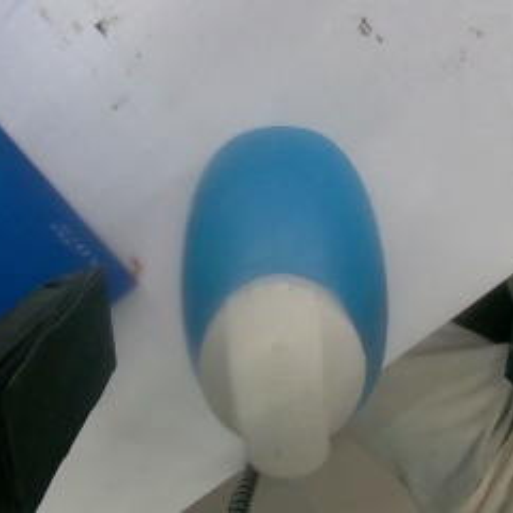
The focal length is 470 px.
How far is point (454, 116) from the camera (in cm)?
25.7
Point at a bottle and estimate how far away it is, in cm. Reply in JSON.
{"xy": [283, 272], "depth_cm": 9.3}
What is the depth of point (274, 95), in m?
0.260
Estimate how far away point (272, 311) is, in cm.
8.7
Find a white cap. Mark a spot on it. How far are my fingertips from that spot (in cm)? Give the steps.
Where the fingertips would meet: at (302, 287), depth ≈ 11.4 cm
White cap: at (283, 366), depth ≈ 8.2 cm
Forward = object depth − fingertip depth = 8.2 − 11.4 = -3.2 cm
Right of the fingertips ≈ -0.6 cm
Down from the fingertips ≈ 1.2 cm
Straight-line distance = √(forward² + right² + down²) = √((-3.2)² + (-0.6)² + 1.2²) = 3.5 cm
